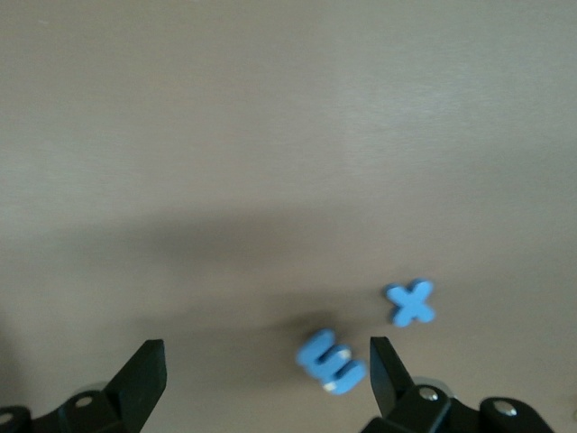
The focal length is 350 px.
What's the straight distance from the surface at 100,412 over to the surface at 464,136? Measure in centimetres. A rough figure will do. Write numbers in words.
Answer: twenty centimetres
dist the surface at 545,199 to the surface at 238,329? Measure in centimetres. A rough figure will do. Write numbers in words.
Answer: nineteen centimetres
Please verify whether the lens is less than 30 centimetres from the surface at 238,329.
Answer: yes
